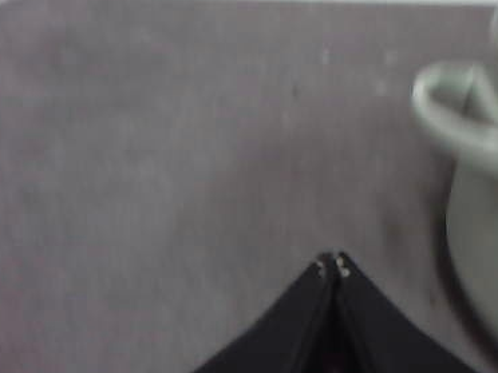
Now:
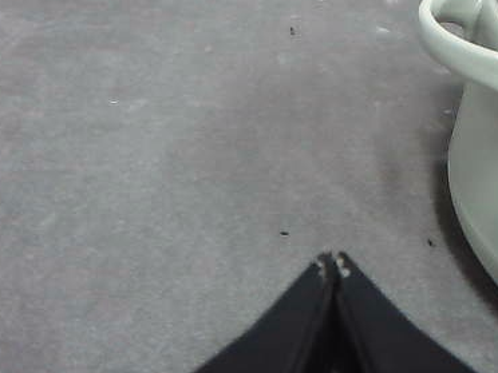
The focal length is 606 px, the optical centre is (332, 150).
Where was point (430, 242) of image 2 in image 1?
[430, 296]
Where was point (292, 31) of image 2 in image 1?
[296, 91]
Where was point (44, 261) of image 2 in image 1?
[59, 322]
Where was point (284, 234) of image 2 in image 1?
hidden
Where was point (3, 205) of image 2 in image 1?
[19, 267]
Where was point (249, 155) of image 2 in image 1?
[255, 215]
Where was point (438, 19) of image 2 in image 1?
[432, 93]
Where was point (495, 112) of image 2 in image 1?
[487, 180]
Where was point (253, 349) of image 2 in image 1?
on the gripper
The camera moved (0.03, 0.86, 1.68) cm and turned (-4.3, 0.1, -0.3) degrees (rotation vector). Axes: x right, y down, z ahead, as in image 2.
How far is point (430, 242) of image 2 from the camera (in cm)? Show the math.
Match in image 1: (430, 296)
Lens distortion: small
Corrected for the turn = (430, 296) rotated by (4.3, -0.1, 0.3) degrees = (427, 249)
Disparity in y = 249 - 242 = 7 px, too small to triangulate
Estimated depth ≈ 30.2 cm
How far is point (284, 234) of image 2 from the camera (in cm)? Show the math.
Match in image 1: hidden, so can't triangulate
Estimated depth ≈ 30.1 cm
